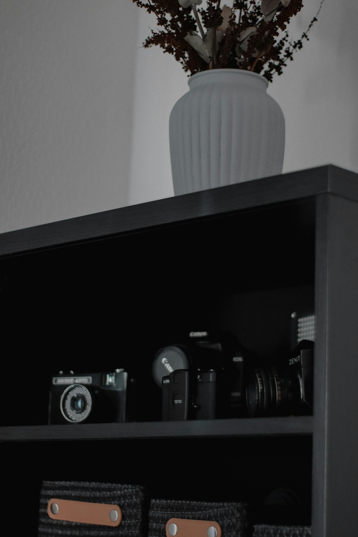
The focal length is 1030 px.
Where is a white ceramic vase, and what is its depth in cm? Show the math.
Location: (225, 131)
Endpoints: (178, 194), (264, 78)
Span in pixels = √((264 - 178)² + (194 - 78)²) = 144 px
Real span ≈ 22.3 cm
Distance = focal length · real span / span in pixels = 1030 · 22.3 / 144 = 159.5 cm
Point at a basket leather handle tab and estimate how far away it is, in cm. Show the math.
Location: (84, 512)
Endpoints: (47, 508), (121, 516)
Span in pixels = √((121 - 47)² + (516 - 508)²) = 74 px
Real span ≈ 11.2 cm
Distance = focal length · real span / span in pixels = 1030 · 11.2 / 74 = 155.9 cm
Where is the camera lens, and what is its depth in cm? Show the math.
Location: (269, 392)
Endpoints: (259, 415), (278, 370)
Span in pixels = √((278 - 259)² + (415 - 370)²) = 49 px
Real span ≈ 7.0 cm
Distance = focal length · real span / span in pixels = 1030 · 7.0 / 49 = 147.1 cm
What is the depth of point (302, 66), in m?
1.867
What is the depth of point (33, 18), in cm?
208.3
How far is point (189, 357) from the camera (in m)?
1.572
